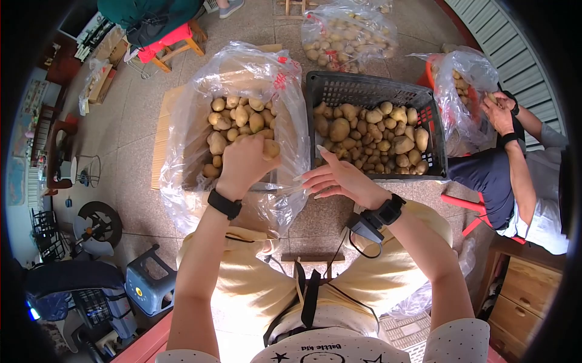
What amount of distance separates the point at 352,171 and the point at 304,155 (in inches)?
8.04

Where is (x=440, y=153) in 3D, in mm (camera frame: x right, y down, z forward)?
(516, -131, 478)

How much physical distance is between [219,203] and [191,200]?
273mm

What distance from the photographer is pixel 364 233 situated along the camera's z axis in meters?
0.29

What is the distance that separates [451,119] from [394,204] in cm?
55.4

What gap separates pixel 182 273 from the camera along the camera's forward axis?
24.6cm

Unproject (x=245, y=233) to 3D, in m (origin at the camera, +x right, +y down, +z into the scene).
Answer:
(-0.116, 0.111, 0.479)

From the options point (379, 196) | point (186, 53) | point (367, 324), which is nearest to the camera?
point (379, 196)

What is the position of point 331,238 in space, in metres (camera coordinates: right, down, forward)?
(0.178, 0.205, 0.775)

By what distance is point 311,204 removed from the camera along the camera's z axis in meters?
0.78

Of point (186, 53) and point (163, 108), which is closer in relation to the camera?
point (163, 108)

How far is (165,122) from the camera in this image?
1.648ft

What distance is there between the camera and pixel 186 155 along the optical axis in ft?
1.64

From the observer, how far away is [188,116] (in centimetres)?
49.2

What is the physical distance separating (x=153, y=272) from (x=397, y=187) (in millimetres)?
1402

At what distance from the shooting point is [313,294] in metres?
0.44

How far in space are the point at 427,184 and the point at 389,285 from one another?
65.2 centimetres

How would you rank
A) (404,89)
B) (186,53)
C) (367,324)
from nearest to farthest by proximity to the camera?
(367,324) → (404,89) → (186,53)

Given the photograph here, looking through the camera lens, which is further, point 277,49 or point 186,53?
point 186,53

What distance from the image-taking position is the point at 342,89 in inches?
22.12

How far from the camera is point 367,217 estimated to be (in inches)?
11.38

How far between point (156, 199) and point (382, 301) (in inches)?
42.53
